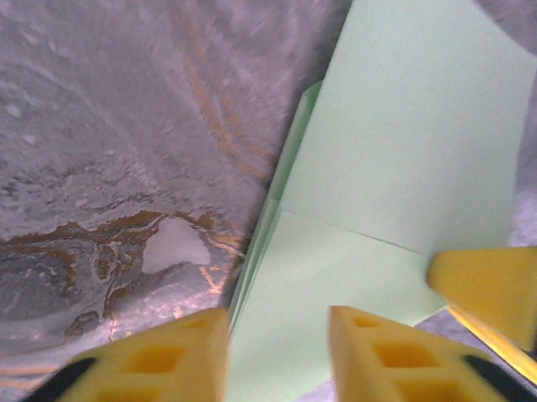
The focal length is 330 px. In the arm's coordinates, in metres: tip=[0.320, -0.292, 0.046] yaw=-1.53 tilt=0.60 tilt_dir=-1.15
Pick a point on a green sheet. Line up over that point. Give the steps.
Green sheet: pixel (401, 176)
Spot straight below the gripper: (232, 283)
Offset right in the image ≈ 0.072 m
Offset up in the image ≈ 0.034 m
Image right, in the arm's axes = (cos(yaw), sin(yaw)) = (cos(-1.53), sin(-1.53)) = (0.041, -0.999)
Image up, in the arm's axes = (-sin(yaw), cos(yaw)) = (0.999, 0.041)
Move = offset right × image right + offset up × image up = 0.072 × (0.041, -0.999) + 0.034 × (0.999, 0.041) = (0.037, -0.071) m
Target = tip + move = (0.320, -0.292) + (0.037, -0.071) = (0.357, -0.363) m
Distance to move = √(0.037² + (-0.071)²) = 0.080 m
Already lined up (within 0.02 m)? 0.080 ≥ 0.02, so no
